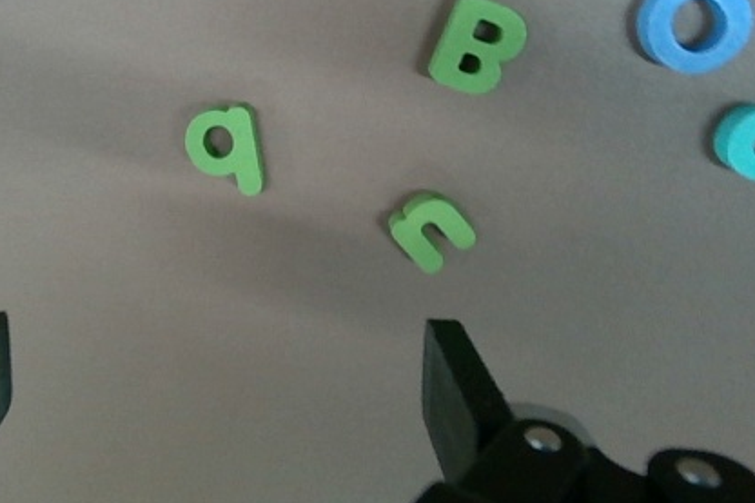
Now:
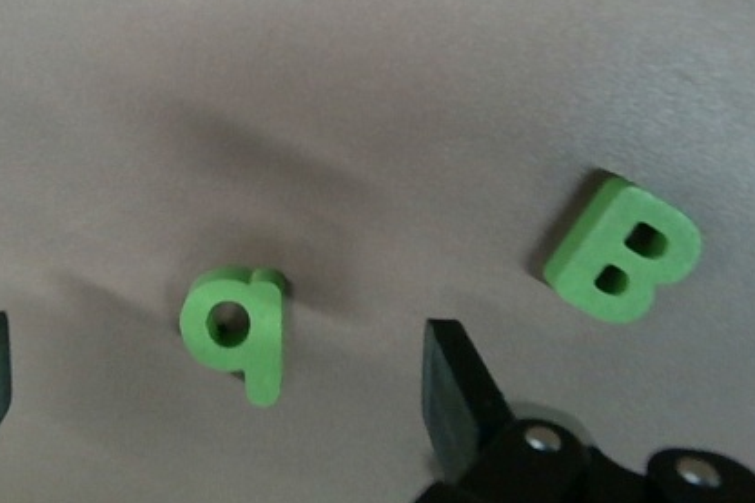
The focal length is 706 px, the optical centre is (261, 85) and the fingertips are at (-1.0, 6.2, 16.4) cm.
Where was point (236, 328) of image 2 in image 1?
[224, 143]
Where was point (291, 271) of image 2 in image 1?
[255, 100]
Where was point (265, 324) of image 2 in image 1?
[244, 137]
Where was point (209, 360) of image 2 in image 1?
[209, 169]
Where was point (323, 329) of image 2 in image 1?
[285, 137]
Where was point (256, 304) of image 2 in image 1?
[235, 124]
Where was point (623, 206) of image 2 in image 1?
[467, 10]
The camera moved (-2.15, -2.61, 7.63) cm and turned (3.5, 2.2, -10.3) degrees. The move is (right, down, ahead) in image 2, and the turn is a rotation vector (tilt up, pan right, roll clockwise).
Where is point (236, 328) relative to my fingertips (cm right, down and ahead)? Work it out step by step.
Match in image 1: (224, 143)
Lens distortion: small
Corrected for the turn = (224, 143) rotated by (-3.5, -2.2, 10.3) degrees = (183, 177)
Shift in y = 177 - 328 = -151 px
Pixels from centre = 177 - 85 = 92 px
Depth = (focal length * move down - pixels from centre * move ahead) / shift = (706 * (-2.61) - 92 * 7.63) / (-151) = (-1842.66 - 701.96) / (-151) = -2544.62 / (-151) = 16.9 cm
Right of the camera = (x - centre x) * depth / focal length = (236 - 261) * 16.9 / 706 = -0.6 cm
Down from the camera = (y - centre y) * depth / focal length = (328 - 85) * 16.9 / 706 = 5.8 cm
From the fingertips = (right, down, depth) - fingertips = (-0.6, 5.8, 16.9) - (-1.0, 6.2, 16.4) = (0.4, -0.4, 0.5) cm
Is that point where the fingertips would close? yes
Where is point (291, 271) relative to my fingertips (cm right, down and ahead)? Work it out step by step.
Match in image 1: (255, 100)
Lens distortion: small
Corrected for the turn = (255, 100) rotated by (-3.5, -2.2, 10.3) degrees = (221, 139)
Shift in y = 139 - 271 = -132 px
Pixels from centre = 139 - 85 = 54 px
Depth = (focal length * move down - pixels from centre * move ahead) / shift = (706 * (-2.61) - 54 * 7.63) / (-132) = (-1842.66 - 412.02) / (-132) = -2254.68 / (-132) = 17.1 cm
Right of the camera = (x - centre x) * depth / focal length = (291 - 261) * 17.1 / 706 = 0.7 cm
Down from the camera = (y - centre y) * depth / focal length = (271 - 85) * 17.1 / 706 = 4.5 cm
From the fingertips = (right, down, depth) - fingertips = (0.7, 4.5, 17.1) - (-1.0, 6.2, 16.4) = (1.7, -1.7, 0.7) cm
Is that point where the fingertips would close? maybe
